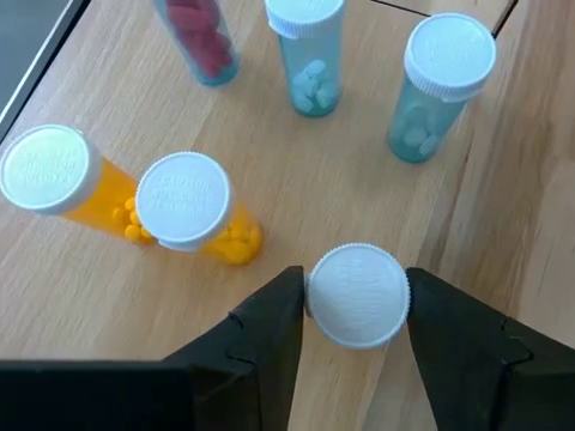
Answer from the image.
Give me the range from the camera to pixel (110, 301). 162mm from the camera.
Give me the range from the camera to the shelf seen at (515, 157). 203mm from the camera.
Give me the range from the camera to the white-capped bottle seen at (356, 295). 93mm from the camera.
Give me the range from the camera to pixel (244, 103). 179mm from the camera.
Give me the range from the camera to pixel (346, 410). 141mm from the camera.
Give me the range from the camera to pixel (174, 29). 155mm from the camera.
